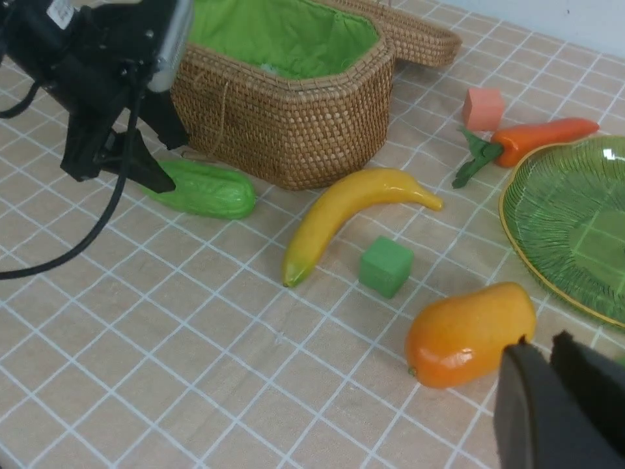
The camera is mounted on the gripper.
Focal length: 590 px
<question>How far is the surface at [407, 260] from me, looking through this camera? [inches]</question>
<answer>19.9</answer>
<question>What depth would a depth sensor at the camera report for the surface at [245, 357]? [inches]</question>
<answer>18.9</answer>
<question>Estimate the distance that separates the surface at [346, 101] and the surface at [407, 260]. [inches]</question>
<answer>6.0</answer>
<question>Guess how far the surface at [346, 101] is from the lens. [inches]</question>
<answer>21.1</answer>
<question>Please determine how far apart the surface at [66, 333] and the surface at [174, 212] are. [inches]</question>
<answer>6.2</answer>
